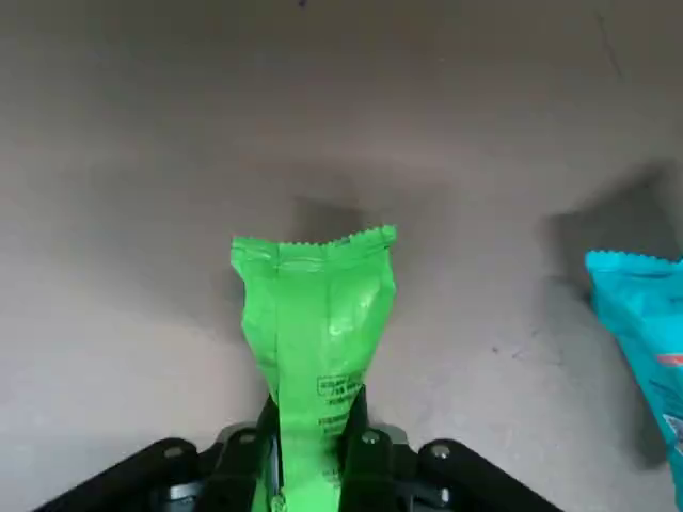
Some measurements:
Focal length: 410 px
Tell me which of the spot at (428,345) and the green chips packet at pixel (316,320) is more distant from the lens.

spot at (428,345)

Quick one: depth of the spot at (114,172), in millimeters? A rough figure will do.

159

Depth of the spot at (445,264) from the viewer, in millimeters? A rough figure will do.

164

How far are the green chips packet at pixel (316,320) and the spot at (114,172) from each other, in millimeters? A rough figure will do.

103

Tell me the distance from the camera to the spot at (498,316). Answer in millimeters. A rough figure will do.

167

